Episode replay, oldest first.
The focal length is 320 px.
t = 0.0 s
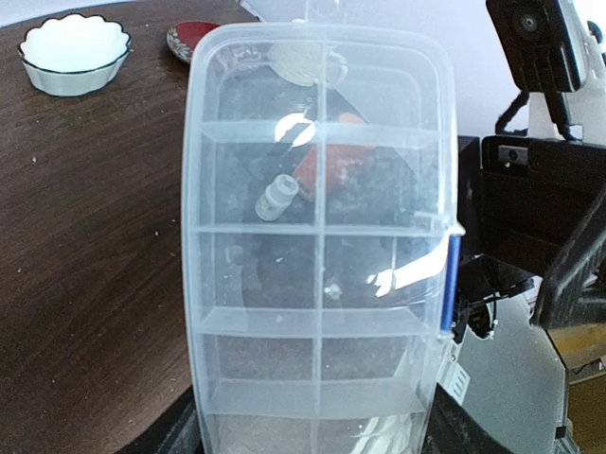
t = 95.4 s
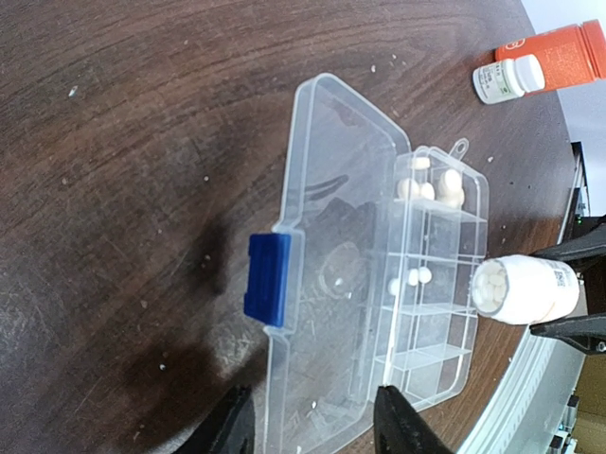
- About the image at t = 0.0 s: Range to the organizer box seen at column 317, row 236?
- about 69 millimeters
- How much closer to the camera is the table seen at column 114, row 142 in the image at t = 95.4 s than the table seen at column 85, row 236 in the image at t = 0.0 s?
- 144 millimeters
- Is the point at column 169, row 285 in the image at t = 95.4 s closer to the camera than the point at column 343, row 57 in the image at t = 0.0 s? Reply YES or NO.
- NO
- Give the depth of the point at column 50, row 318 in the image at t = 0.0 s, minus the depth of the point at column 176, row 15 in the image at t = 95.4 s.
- 93 millimeters
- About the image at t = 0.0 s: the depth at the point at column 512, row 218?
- about 146 millimeters
